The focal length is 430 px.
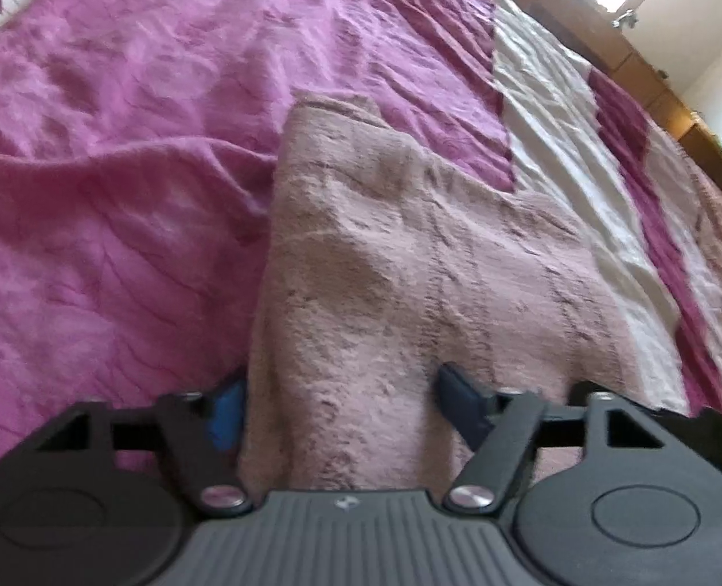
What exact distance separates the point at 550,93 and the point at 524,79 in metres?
0.055

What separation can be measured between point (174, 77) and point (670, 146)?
3.493ft

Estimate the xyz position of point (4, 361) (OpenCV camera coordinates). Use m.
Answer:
(-0.118, 0.025, 0.104)

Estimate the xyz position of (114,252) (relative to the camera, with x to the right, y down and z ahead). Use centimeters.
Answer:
(-9.5, -1.5, 14.5)

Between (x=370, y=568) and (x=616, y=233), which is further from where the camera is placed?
(x=616, y=233)

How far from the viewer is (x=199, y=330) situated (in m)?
0.149

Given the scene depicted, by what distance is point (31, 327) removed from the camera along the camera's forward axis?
0.115 meters

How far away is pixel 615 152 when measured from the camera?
2.210 ft

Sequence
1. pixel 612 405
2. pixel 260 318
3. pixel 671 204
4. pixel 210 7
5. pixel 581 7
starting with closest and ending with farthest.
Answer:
pixel 612 405 → pixel 260 318 → pixel 210 7 → pixel 671 204 → pixel 581 7

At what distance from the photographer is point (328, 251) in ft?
0.480

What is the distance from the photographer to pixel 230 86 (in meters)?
0.230

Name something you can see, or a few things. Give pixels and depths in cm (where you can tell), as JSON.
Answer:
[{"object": "crinkled magenta quilted bedspread", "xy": [72, 216], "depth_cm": 14.2}, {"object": "dusty-pink cable-knit sweater", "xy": [415, 273]}]

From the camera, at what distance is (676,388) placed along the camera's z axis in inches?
14.16

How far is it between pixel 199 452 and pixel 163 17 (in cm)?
29.9

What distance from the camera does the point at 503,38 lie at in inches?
23.35

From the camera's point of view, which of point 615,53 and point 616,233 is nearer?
point 616,233

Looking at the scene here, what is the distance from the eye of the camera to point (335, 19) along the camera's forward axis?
1.215 ft
